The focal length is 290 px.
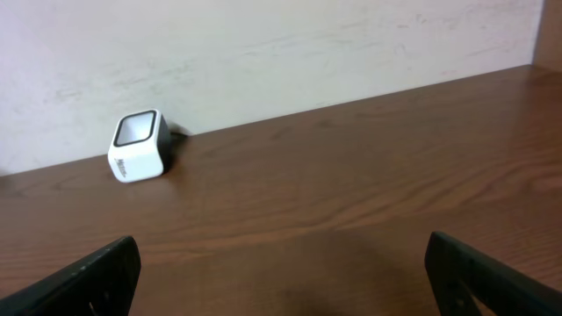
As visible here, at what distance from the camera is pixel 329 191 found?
1.241ft

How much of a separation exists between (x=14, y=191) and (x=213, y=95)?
1.456ft

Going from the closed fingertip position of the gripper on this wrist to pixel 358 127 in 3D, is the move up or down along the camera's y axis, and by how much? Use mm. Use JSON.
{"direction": "up", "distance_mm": 87}

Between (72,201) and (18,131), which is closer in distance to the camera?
(72,201)

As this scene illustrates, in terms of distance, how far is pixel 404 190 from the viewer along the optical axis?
1.159 feet

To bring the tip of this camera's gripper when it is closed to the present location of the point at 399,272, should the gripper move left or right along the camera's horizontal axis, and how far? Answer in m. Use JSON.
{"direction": "right", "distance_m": 0.112}

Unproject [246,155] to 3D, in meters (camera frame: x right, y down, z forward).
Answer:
(-0.056, -0.002, 0.502)

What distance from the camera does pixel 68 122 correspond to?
0.591m

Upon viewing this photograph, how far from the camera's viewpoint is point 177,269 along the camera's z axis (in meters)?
0.316

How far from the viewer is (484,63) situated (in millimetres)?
592

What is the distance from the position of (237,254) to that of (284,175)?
0.150 metres

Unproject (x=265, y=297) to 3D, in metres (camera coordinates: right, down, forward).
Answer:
(-0.012, 0.132, 0.267)

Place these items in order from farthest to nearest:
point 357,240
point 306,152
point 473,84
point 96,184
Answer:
point 473,84 > point 96,184 > point 306,152 > point 357,240

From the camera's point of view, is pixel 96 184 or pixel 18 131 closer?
pixel 96 184

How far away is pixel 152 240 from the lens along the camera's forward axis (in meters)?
0.365

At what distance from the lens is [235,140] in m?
0.561

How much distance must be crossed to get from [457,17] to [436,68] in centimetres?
9.7

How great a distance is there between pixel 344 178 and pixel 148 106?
1.404 feet

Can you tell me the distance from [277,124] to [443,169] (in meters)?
0.317

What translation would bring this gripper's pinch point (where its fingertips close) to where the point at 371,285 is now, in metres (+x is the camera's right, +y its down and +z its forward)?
(0.085, 0.082, 0.162)

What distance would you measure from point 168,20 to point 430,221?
52.3 centimetres

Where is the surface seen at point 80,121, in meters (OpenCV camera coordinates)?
(-0.415, -0.074, 0.592)

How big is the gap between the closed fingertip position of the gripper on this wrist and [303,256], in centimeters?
21.7

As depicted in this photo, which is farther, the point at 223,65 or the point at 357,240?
the point at 223,65

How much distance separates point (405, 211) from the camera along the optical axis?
0.325 m

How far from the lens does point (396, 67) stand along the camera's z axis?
0.583 metres

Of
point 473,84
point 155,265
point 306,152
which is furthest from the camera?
point 473,84
